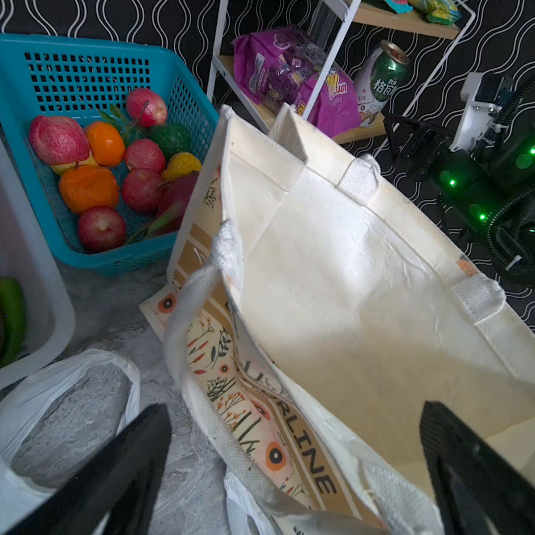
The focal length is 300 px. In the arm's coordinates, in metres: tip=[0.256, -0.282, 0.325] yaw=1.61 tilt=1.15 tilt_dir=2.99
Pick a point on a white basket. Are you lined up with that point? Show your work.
White basket: at (13, 227)
Spot straight below the gripper: (182, 473)
Error right in the image ≈ -0.213 m
Error up in the image ≈ 0.186 m
Image right, in the arm's axes = (cos(yaw), sin(yaw)) = (cos(1.61), sin(1.61)) = (-0.039, 0.999)
Image up, in the arm's axes = (-sin(yaw), cos(yaw)) = (-0.999, -0.039)
Move = error right · image right + error up · image up = -0.213 · (-0.039, 0.999) + 0.186 · (-0.999, -0.039) = (-0.178, -0.220) m
New position = tip + move = (0.256, -0.282) + (-0.178, -0.220) = (0.078, -0.502) m
Distance to move = √((-0.178)² + (-0.220)²) = 0.283 m
Lined up (within 0.02 m)? 0.283 ≥ 0.02, so no
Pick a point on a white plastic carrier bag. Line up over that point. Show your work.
White plastic carrier bag: at (325, 316)
Spot straight below the gripper: (182, 473)
Error right in the image ≈ 0.131 m
Error up in the image ≈ 0.150 m
Image right, in the arm's axes = (cos(yaw), sin(yaw)) = (cos(1.61), sin(1.61)) = (-0.039, 0.999)
Image up, in the arm's axes = (-sin(yaw), cos(yaw)) = (-0.999, -0.039)
Move = error right · image right + error up · image up = 0.131 · (-0.039, 0.999) + 0.150 · (-0.999, -0.039) = (-0.155, 0.125) m
New position = tip + move = (0.256, -0.282) + (-0.155, 0.125) = (0.101, -0.157) m
Distance to move = √((-0.155)² + 0.125²) = 0.199 m
Lined up to begin with (within 0.02 m)? 0.199 ≥ 0.02, so no
